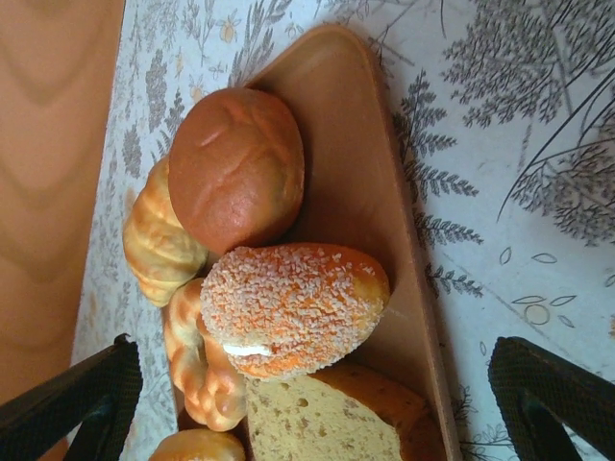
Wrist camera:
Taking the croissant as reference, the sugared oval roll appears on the right side in the photo.
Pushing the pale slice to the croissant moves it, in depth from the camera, farther
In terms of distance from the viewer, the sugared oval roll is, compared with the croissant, closer.
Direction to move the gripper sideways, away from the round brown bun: right.
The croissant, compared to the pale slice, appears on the left side in the image.
